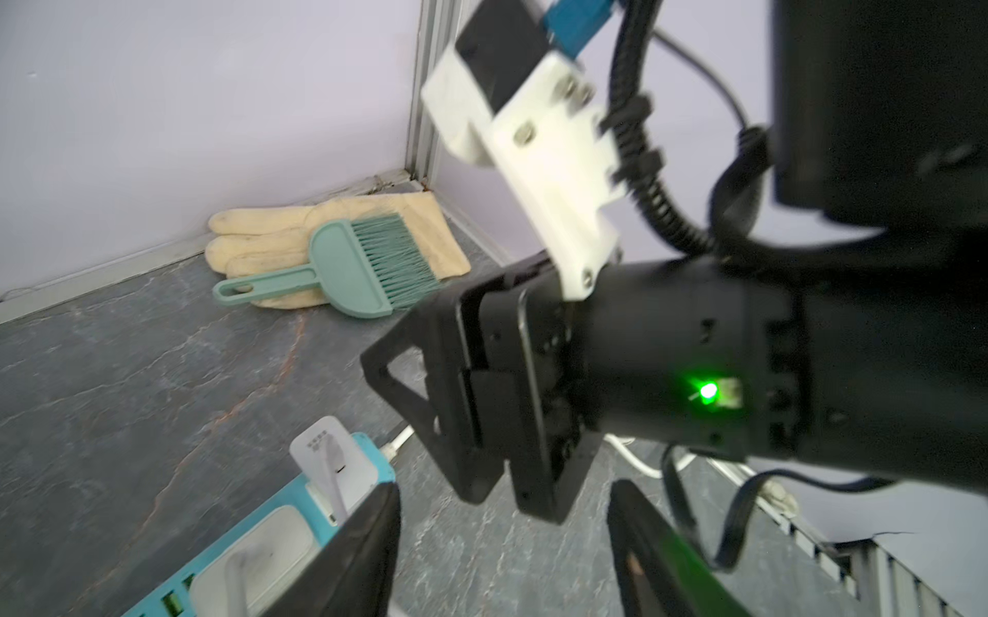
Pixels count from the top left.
- Does the green hand brush at <368, 266> sit on the left-hand side of the gripper in this picture?
Options: No | Yes
- Yes
- Does the cream glove at <262, 242> lie closer than 700 mm to the tips of the claw?
Options: No | Yes
- Yes
- 130 mm forward along the gripper axis — would that still leave it short of the green hand brush at <368, 266>?
Options: No | Yes
- Yes
